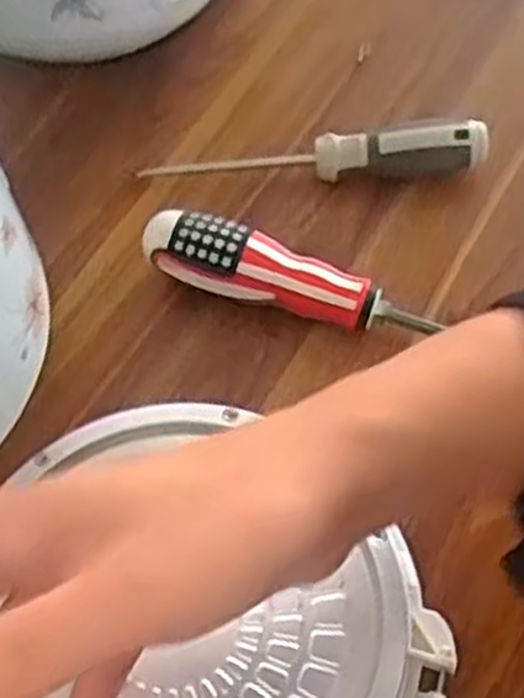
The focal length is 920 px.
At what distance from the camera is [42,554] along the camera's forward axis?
0.781ft

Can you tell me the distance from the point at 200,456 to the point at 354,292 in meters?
0.20

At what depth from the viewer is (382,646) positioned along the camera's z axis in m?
0.35

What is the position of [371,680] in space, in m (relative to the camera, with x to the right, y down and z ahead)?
(0.042, 0.129, 0.347)

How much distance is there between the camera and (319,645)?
1.171ft

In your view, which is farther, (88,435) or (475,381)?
(88,435)

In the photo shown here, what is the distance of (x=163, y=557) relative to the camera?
8.75 inches

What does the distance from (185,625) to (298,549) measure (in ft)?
0.12

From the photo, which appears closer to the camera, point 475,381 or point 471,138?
point 475,381

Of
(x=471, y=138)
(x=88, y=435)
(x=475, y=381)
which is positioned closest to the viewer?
(x=475, y=381)

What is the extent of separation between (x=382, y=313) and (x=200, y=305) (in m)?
0.09

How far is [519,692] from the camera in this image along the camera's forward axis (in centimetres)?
36.0

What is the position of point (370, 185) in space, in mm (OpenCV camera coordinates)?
(57, -85, 481)

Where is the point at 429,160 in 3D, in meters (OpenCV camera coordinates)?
(0.086, -0.096, 0.472)

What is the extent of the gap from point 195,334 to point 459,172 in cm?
16.0

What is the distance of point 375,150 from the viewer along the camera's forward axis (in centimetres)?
47.4

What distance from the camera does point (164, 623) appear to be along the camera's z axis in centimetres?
22.0

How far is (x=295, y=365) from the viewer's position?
1.486ft

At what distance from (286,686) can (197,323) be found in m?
0.18

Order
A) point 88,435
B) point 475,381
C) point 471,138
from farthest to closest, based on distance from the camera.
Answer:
point 471,138 > point 88,435 > point 475,381

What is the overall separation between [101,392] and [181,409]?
5.4 cm

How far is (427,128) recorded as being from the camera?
0.46 metres
